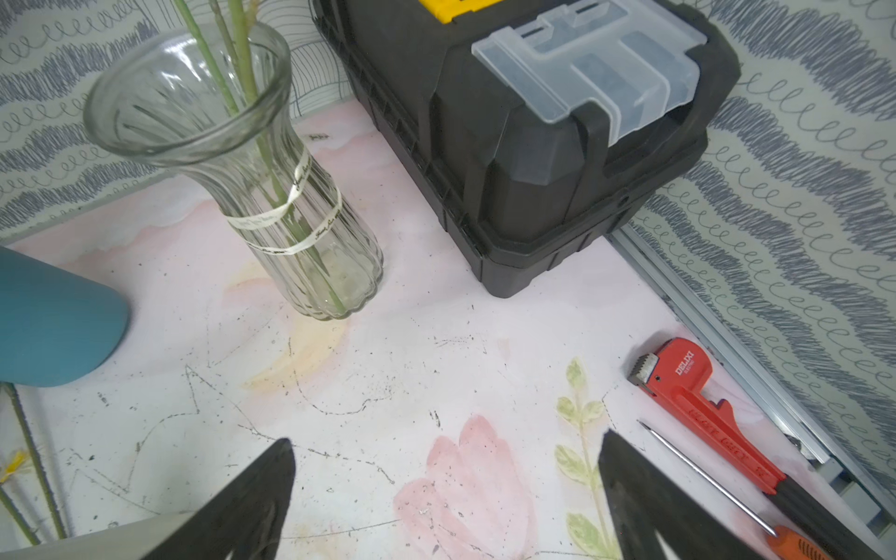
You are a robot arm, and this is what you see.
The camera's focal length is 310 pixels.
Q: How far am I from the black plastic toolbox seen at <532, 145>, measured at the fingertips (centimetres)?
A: Estimated at 14.9 cm.
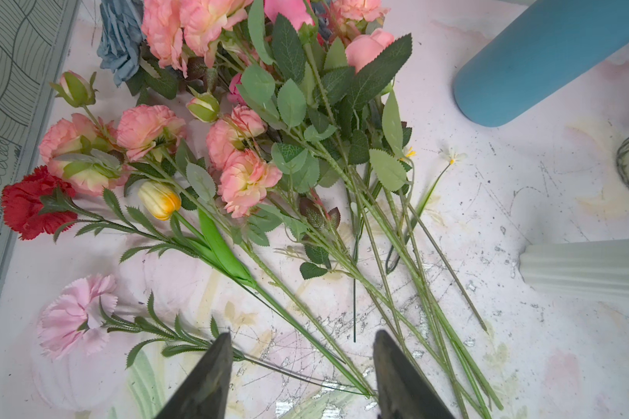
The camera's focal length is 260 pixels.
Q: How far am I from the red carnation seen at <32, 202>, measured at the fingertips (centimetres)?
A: Estimated at 29.9 cm.
